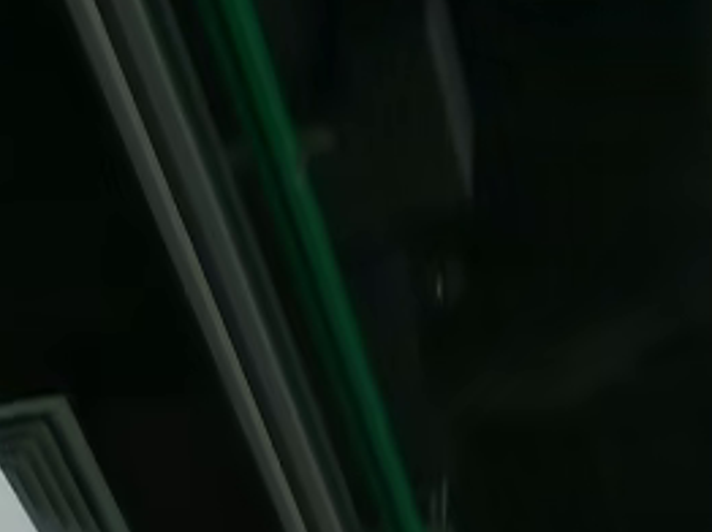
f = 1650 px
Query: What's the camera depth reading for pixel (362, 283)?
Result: 2.8m
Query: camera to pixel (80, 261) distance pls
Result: 2.6m
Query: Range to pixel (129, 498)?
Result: 2.9m
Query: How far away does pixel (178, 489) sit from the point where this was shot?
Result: 2.9m
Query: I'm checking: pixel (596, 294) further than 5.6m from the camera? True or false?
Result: false
